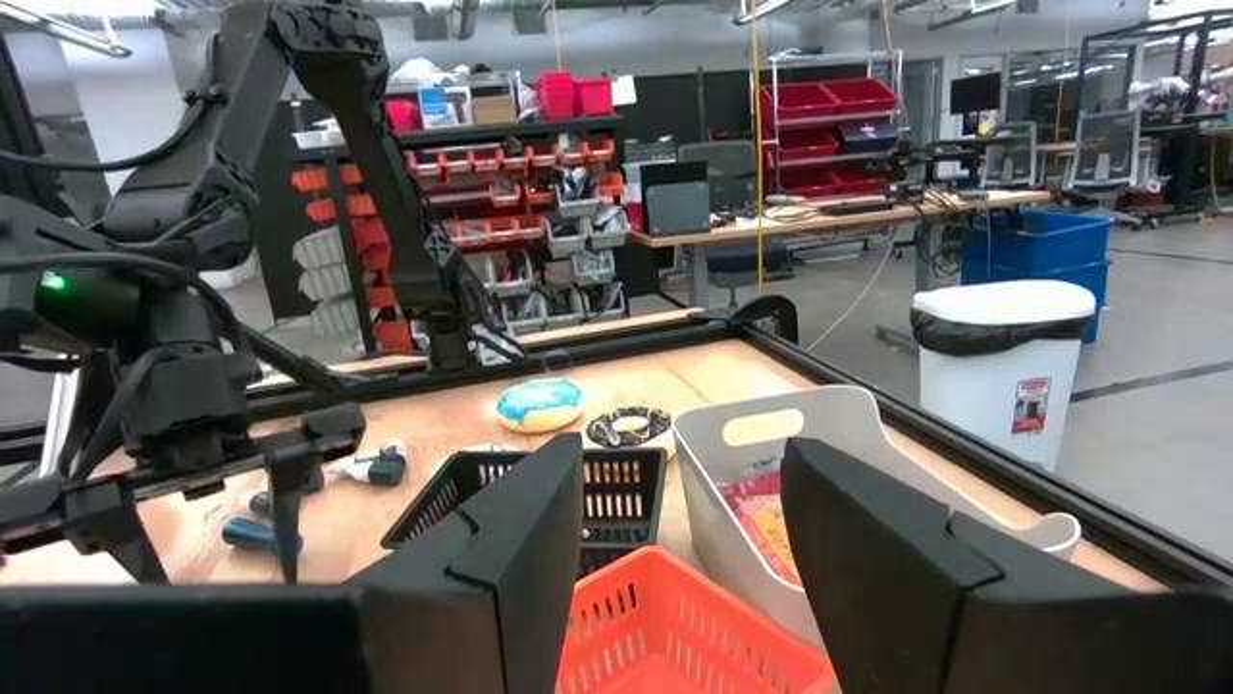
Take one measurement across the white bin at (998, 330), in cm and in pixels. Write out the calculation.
Actual span ≈ 43.3 cm
Edges: (917, 341), (1072, 380)
Apparent span = sqrt((1072 - 917)^2 + (380 - 341)^2) = 160 px
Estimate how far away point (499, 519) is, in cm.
7.2
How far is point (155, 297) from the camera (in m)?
0.35
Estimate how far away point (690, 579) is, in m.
0.28
